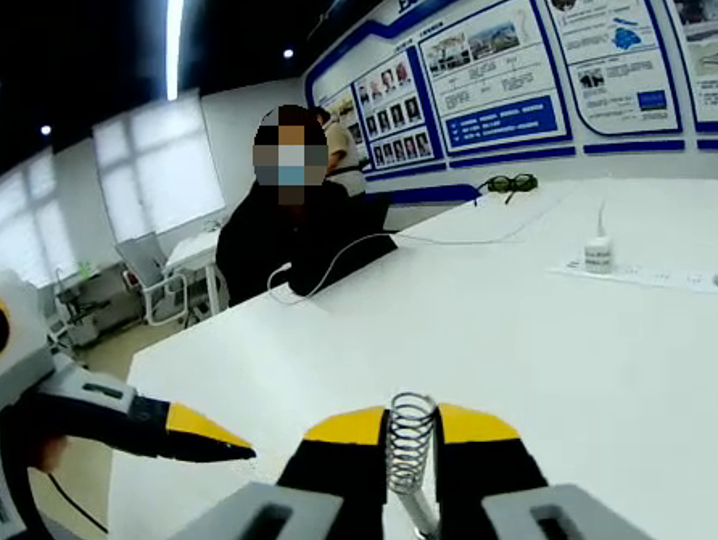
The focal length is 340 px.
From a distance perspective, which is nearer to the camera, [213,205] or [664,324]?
[664,324]

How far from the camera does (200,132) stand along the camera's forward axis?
3994 millimetres

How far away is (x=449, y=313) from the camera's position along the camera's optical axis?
1.256 ft

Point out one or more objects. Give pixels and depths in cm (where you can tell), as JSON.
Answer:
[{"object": "pin", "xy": [419, 516], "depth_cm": 13.3}, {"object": "spring", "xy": [412, 440]}, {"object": "seated person", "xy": [287, 236]}]

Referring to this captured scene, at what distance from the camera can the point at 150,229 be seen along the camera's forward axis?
12.553 feet

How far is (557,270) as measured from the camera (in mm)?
383

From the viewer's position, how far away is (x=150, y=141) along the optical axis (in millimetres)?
3684

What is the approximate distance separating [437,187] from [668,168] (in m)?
2.108

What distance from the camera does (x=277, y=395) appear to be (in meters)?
0.327

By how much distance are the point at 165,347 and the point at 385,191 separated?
139.22 inches

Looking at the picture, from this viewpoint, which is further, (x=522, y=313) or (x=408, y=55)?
(x=408, y=55)

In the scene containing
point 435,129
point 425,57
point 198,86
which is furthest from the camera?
point 198,86

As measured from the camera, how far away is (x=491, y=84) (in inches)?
81.17

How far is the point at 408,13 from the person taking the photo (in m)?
2.351

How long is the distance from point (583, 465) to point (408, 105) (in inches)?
126.88

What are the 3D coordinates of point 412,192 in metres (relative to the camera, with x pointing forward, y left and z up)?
(3.442, -0.555, 0.808)

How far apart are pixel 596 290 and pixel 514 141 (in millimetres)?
2237

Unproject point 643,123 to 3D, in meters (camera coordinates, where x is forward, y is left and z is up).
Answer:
(1.275, -1.582, 0.825)
